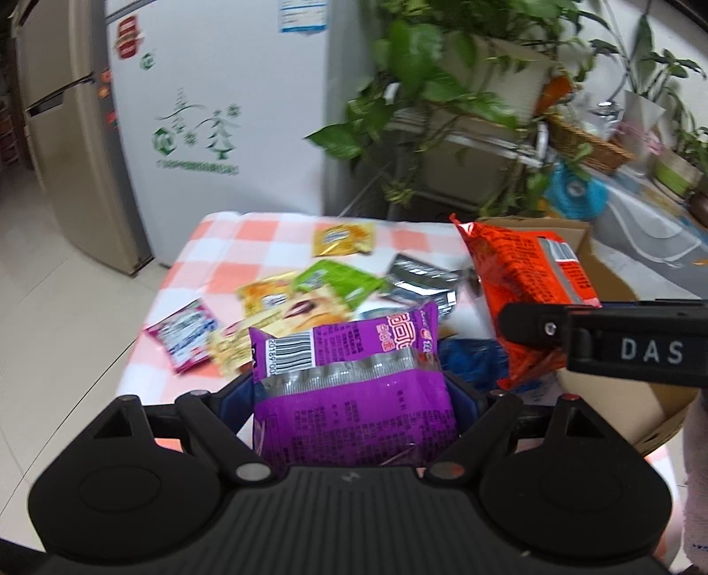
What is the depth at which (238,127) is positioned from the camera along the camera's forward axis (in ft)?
1.457

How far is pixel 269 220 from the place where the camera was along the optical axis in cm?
48.5

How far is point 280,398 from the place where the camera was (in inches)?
4.69

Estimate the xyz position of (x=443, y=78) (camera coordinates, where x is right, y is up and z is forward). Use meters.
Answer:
(0.106, 0.250, 0.307)

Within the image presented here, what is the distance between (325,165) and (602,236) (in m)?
0.482

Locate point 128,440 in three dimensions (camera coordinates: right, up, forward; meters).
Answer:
(-0.054, -0.035, 0.061)

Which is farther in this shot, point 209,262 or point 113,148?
point 113,148

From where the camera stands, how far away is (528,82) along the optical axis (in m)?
0.335

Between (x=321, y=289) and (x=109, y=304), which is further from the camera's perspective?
(x=109, y=304)

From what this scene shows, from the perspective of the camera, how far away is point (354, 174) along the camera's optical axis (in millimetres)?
575

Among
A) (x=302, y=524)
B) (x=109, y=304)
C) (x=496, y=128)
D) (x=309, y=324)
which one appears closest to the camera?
(x=302, y=524)

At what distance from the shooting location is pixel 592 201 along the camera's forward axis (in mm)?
418

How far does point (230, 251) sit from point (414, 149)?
0.928 feet

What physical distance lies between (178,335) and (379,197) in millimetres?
585

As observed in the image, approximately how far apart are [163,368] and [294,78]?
38.5 cm

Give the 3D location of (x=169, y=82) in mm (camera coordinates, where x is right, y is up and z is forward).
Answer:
(-315, 374, 420)

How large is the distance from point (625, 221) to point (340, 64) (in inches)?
20.27

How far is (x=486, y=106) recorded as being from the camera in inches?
12.80

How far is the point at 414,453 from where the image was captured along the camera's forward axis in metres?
0.100

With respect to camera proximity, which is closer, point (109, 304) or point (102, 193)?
point (102, 193)

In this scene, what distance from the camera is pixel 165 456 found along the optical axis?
0.059 m

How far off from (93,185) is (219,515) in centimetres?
86.1

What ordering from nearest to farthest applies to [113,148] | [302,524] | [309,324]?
[302,524], [309,324], [113,148]
